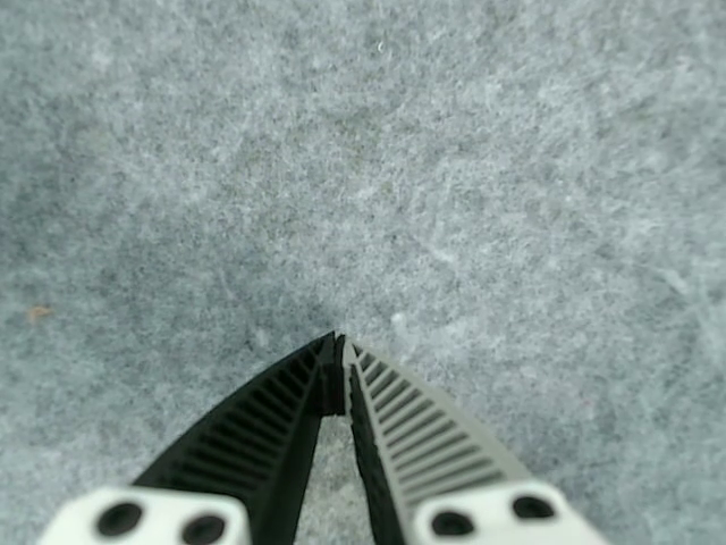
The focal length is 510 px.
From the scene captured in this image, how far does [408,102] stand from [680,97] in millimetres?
64

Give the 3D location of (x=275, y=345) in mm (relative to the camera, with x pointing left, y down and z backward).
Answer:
(22, 18, -128)

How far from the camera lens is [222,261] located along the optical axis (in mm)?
125

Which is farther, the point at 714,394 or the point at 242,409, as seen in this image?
the point at 714,394

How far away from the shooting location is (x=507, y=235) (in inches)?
4.90

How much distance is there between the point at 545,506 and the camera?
7.5 cm

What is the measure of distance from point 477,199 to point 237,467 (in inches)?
3.11

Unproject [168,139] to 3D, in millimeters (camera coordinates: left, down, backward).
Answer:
(45, -31, -120)

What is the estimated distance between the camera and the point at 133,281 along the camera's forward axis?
12.6 centimetres

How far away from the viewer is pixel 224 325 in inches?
5.02

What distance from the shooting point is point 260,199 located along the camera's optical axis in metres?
0.122

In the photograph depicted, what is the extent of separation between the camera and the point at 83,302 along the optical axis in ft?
0.414

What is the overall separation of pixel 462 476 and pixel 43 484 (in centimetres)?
11.5

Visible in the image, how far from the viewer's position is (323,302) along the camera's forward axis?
4.98 inches

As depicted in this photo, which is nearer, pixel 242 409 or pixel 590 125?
pixel 242 409

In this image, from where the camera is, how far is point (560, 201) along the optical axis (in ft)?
0.405

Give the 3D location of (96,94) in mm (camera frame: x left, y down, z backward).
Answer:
(61, -41, -118)

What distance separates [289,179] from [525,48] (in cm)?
6.2

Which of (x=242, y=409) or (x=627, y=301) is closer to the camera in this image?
(x=242, y=409)

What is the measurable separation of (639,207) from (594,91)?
0.030 m

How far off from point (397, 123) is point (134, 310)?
0.078m
